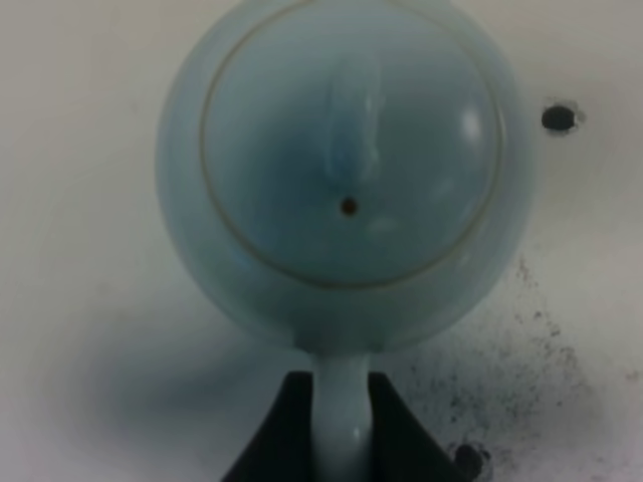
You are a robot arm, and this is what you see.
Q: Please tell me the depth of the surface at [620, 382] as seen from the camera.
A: 7.2 inches
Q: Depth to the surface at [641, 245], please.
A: 7.4 inches
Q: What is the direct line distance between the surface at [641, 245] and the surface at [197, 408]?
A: 5.7 inches
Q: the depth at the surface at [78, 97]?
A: 8.4 inches
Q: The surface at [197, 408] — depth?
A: 7.6 inches
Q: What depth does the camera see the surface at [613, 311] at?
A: 7.3 inches
